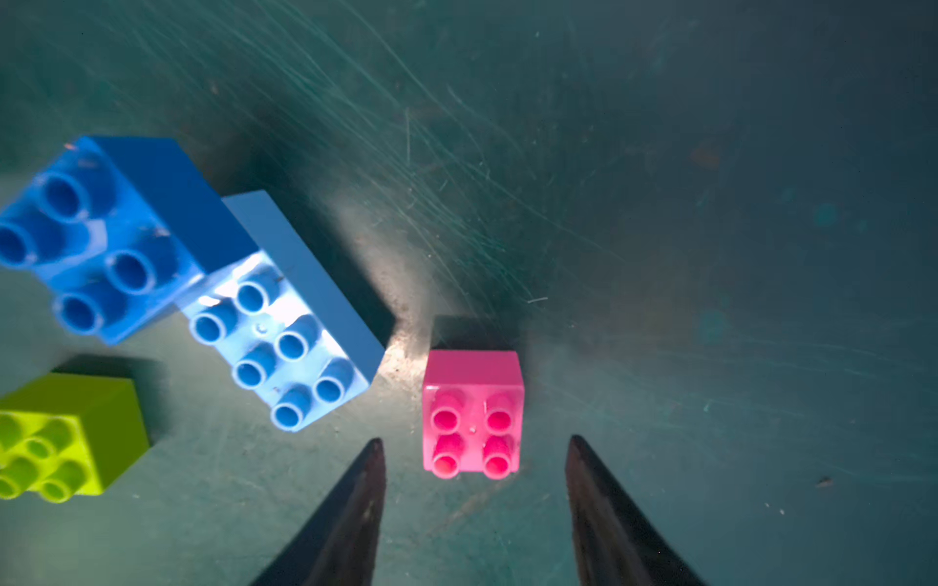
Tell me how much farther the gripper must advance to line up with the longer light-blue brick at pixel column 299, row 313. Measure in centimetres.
2.0 cm.
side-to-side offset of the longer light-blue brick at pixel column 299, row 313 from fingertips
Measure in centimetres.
It's 5.4 cm left.
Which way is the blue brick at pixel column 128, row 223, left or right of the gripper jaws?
Pretty sure it's left.
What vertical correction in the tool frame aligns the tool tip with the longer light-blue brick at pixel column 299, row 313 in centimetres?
Go 3.8 cm up.
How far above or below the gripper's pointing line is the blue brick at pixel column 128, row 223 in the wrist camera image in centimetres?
Should be 6.8 cm up.
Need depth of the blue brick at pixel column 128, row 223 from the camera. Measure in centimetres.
I'd estimate 6.9 cm.
